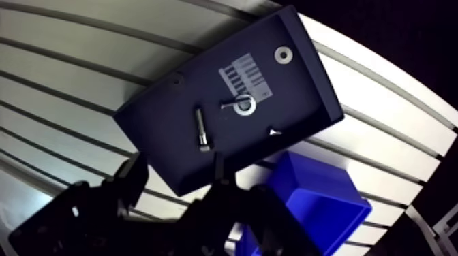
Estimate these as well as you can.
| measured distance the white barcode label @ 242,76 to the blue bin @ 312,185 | 5 inches. |
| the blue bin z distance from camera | 10 inches. |
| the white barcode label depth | 10 inches. |
